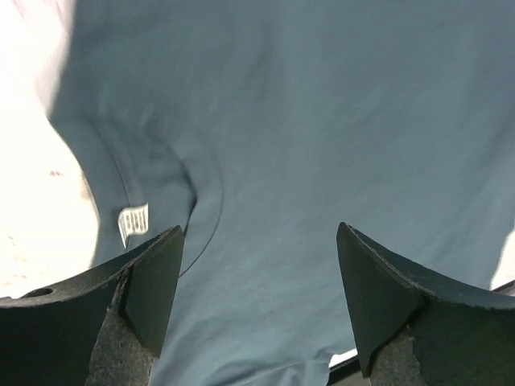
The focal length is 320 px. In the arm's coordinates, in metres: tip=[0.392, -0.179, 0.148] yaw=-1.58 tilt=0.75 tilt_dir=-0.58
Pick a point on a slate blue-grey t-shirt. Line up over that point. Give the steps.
Slate blue-grey t-shirt: pixel (265, 122)
Spot straight below the gripper: (190, 181)
Gap right in the image ≈ 0.067 m
Gap up in the image ≈ 0.045 m
Image right, in the arm's axes = (cos(yaw), sin(yaw)) = (cos(-1.58), sin(-1.58)) = (-0.009, -1.000)
Image up, in the arm's axes = (-sin(yaw), cos(yaw)) = (1.000, -0.009)
Move = gap right * image right + gap up * image up = 0.067 * (-0.009, -1.000) + 0.045 * (1.000, -0.009) = (0.044, -0.067) m
Goal = tip + move = (0.392, -0.179) + (0.044, -0.067) = (0.436, -0.246) m
Distance to move = sqrt(0.044^2 + (-0.067)^2) = 0.080 m
Lined up to begin with (within 0.02 m)? 0.080 >= 0.02, so no
